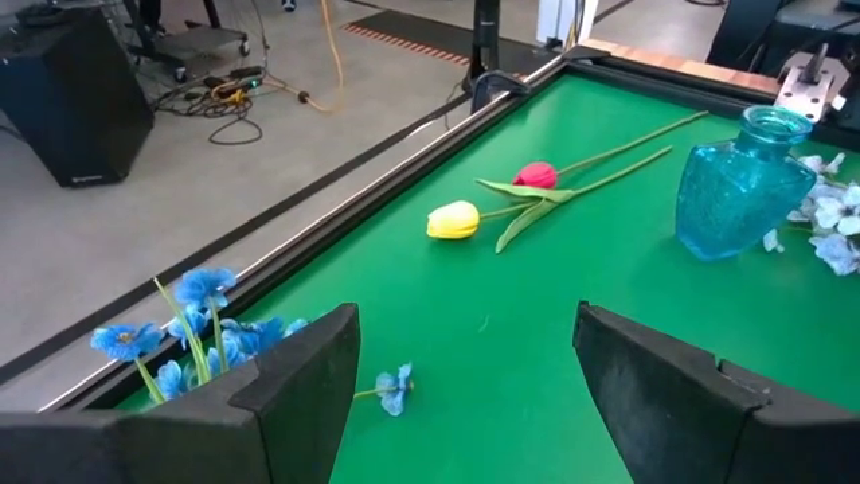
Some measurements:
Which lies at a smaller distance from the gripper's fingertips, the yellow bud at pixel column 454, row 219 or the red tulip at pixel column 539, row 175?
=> the yellow bud
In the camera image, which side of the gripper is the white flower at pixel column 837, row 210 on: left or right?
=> right
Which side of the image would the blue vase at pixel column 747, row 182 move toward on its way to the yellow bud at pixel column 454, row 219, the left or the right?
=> left
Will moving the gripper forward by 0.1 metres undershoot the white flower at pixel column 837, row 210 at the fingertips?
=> yes
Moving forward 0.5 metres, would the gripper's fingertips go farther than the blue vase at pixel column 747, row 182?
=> yes
